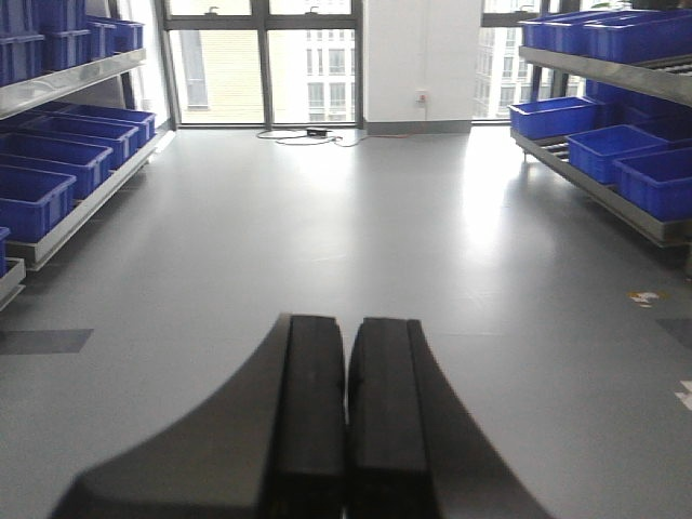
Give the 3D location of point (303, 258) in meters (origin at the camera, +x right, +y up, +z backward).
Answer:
(-0.133, -0.098, -2.253)

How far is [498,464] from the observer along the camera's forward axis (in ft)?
0.265

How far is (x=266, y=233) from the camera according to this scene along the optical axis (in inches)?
98.96

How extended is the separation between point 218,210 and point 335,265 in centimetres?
89.4

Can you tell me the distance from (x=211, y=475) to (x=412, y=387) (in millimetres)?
41

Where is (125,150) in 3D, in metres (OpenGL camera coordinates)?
(-1.098, 0.448, -2.817)

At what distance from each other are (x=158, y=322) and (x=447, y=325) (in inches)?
38.52

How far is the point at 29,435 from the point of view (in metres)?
1.347

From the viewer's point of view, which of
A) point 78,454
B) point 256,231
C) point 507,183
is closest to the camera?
point 78,454

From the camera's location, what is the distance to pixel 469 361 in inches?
64.48

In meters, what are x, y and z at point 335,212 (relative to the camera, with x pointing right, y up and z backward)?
(0.006, 0.121, -2.750)

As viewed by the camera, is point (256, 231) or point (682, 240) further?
point (256, 231)

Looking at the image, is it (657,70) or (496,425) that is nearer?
(496,425)

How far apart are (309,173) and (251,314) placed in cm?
166.4

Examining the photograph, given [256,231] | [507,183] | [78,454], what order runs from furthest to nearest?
[507,183] > [256,231] > [78,454]

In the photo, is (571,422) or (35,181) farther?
(35,181)

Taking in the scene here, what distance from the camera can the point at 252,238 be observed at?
8.072 feet

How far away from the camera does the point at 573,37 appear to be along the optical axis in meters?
2.601

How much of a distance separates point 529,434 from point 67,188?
193.7 cm

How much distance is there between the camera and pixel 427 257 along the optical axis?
2285 mm

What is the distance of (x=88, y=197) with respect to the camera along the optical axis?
2.364 m

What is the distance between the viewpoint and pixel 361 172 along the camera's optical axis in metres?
3.390

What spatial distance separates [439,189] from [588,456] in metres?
1.941
